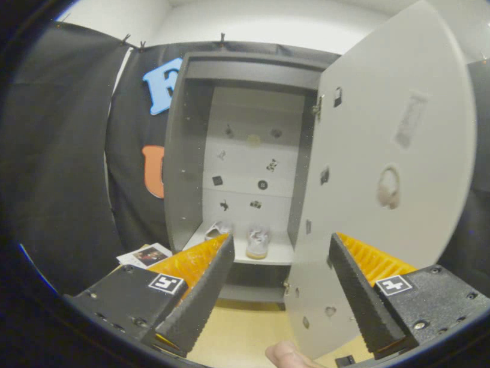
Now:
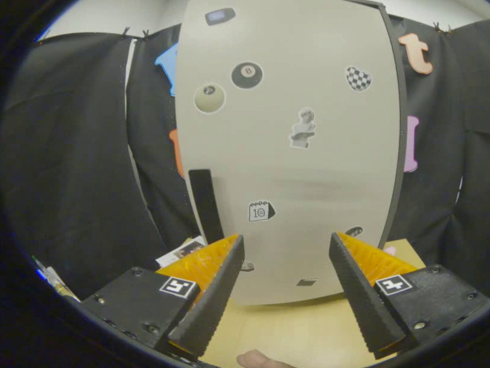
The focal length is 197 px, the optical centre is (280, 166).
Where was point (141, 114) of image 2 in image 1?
[122, 123]
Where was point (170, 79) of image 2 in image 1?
[152, 97]
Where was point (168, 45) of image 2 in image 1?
[159, 63]
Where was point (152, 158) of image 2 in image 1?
[123, 167]
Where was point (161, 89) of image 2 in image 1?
[143, 105]
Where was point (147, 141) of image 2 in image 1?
[122, 150]
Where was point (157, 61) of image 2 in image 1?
[145, 77]
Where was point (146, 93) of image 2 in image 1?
[130, 103]
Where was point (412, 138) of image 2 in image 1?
hidden
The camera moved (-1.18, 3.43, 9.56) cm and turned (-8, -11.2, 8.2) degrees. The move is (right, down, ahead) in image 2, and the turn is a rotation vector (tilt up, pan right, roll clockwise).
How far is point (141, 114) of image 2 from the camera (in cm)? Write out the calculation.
In image 1: (122, 123)
Lens distortion: too large to triangulate
Depth by eye: about 75.3 cm
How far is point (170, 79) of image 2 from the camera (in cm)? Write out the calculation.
In image 1: (152, 97)
Lens distortion: too large to triangulate
Depth by eye: about 72.5 cm
